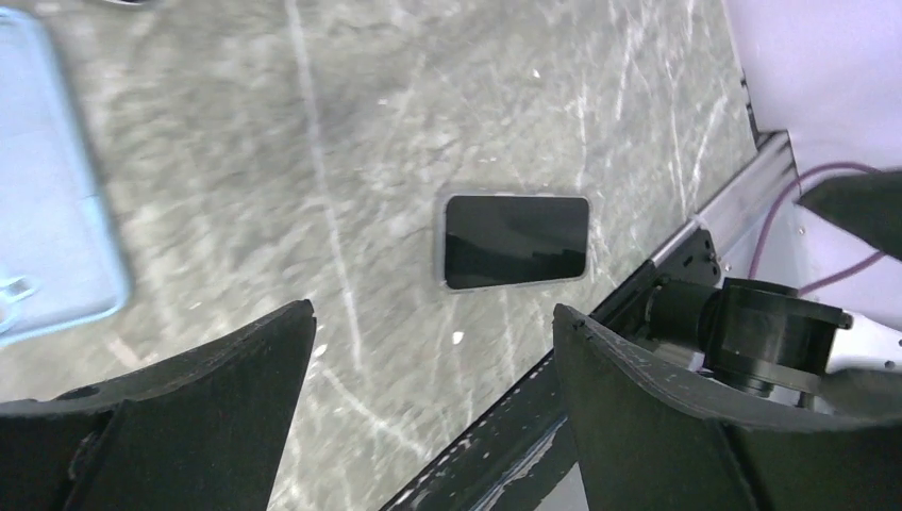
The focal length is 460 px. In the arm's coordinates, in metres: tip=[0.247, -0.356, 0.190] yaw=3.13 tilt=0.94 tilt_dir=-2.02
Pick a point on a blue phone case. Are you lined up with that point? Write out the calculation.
Blue phone case: pixel (64, 274)
Where the gripper would land if lowered vertically: (308, 267)
Gap right in the image ≈ -0.126 m
Gap up in the image ≈ 0.002 m
Image right, in the arm's axes = (cos(yaw), sin(yaw)) = (cos(3.13), sin(3.13)) = (-1.000, 0.012)
Image up, in the arm's axes = (-sin(yaw), cos(yaw)) = (-0.012, -1.000)
Move = gap right × image right + gap up × image up = -0.126 × (-1.000, 0.012) + 0.002 × (-0.012, -1.000) = (0.126, -0.004) m
Goal = tip + move = (0.247, -0.356) + (0.126, -0.004) = (0.373, -0.360) m
Distance to move = √(0.126² + (-0.004)²) = 0.126 m
Lined up (within 0.02 m)? 0.126 ≥ 0.02, so no
